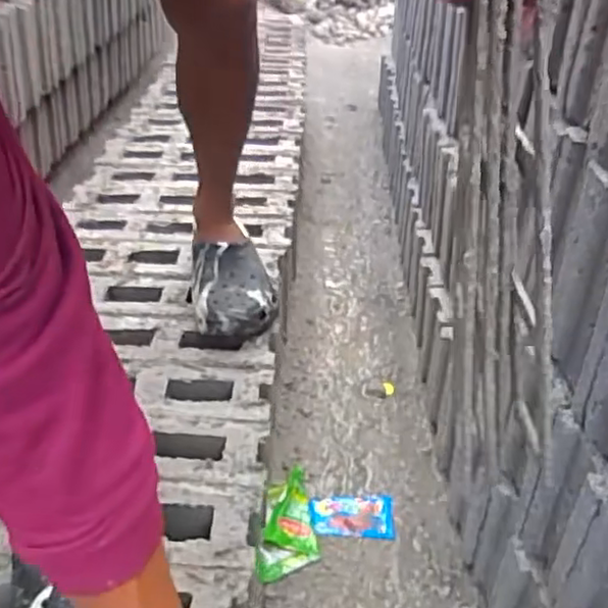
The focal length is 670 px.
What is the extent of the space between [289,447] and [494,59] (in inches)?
33.17

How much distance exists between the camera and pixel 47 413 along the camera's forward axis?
0.291 meters

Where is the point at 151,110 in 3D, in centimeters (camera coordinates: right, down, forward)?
(-37.4, -47.4, 164.2)

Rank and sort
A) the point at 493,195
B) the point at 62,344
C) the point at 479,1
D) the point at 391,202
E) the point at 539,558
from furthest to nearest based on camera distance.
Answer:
the point at 391,202 → the point at 539,558 → the point at 493,195 → the point at 479,1 → the point at 62,344

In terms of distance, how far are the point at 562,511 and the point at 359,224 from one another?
47.12 inches

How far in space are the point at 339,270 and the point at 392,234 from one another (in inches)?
9.43

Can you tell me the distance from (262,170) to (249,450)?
0.752 metres

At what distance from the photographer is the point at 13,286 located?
26.1 cm

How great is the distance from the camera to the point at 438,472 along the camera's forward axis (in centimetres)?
106.4

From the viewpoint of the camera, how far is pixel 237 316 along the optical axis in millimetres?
883

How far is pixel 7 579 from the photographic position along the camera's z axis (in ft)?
1.947

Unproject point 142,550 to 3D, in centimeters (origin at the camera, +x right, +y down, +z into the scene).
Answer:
(-8.5, 13.0, 35.5)

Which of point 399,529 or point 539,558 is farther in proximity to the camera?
point 399,529

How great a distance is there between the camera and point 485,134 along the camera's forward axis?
0.349 metres

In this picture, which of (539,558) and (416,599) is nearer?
(539,558)

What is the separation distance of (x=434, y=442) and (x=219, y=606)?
24.11 inches

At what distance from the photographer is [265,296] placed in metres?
0.924

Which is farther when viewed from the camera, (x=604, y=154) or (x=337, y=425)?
(x=337, y=425)

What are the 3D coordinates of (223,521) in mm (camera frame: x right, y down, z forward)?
(-78, 212, 654)

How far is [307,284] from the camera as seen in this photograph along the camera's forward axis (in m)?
1.497

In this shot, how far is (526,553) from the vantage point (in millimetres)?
712

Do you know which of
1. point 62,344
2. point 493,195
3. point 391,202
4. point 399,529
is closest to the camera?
point 62,344

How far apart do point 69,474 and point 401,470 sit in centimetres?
82.7
